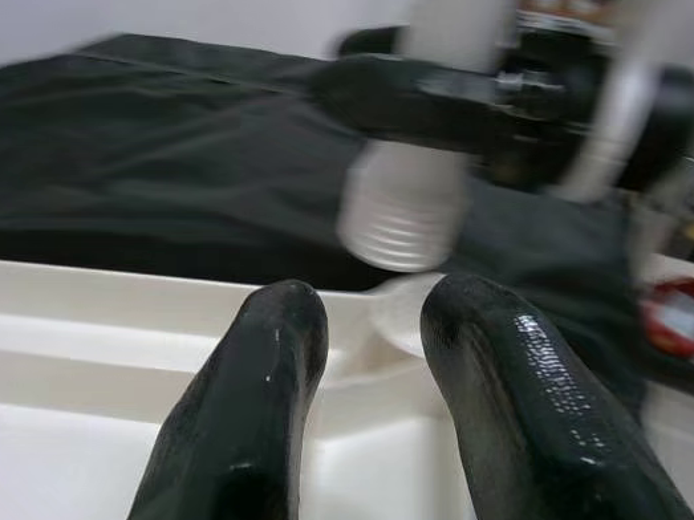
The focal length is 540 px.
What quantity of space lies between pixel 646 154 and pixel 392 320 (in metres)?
0.114

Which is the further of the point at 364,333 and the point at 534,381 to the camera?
the point at 364,333

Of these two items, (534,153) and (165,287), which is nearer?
(534,153)

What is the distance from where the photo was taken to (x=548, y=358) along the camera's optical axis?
0.066 meters

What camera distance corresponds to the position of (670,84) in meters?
0.185

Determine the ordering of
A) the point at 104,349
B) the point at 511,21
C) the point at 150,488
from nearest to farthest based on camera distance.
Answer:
the point at 150,488
the point at 511,21
the point at 104,349

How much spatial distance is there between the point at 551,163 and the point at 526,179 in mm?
10

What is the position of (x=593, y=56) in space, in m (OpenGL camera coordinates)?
(0.081, 0.067, -0.179)

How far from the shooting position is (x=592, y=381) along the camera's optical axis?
0.212 ft

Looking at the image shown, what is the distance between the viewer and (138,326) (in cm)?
24.6

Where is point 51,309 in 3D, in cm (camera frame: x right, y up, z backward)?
(-14.0, -2.4, -25.0)

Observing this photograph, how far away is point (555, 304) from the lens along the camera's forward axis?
0.288 meters

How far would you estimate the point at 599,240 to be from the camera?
354 millimetres

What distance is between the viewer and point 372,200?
234 mm

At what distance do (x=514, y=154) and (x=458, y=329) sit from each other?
0.129 m

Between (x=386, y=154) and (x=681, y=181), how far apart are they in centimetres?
10.8

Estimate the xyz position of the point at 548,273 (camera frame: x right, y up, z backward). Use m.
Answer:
(0.118, -0.008, -0.314)

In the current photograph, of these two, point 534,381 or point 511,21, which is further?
point 511,21

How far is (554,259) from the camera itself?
32.7 cm

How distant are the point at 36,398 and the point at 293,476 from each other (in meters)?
0.198

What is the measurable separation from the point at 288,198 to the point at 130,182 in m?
0.110

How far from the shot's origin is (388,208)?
23.1 centimetres

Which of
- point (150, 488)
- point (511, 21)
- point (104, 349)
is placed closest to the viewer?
point (150, 488)
